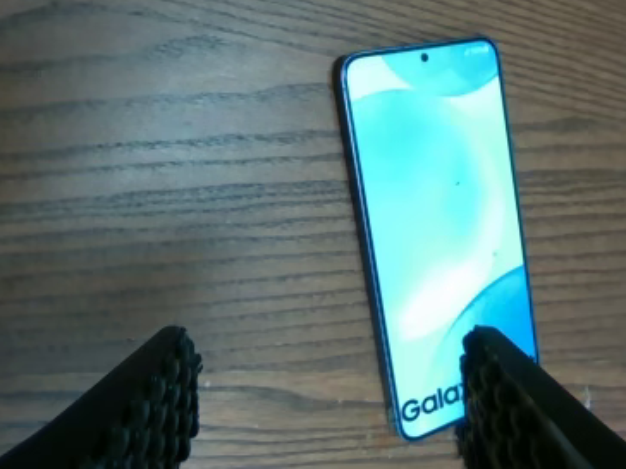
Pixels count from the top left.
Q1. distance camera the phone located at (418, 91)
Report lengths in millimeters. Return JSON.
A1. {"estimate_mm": 224}

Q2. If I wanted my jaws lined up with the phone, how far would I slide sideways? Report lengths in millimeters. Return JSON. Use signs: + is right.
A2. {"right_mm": 43}

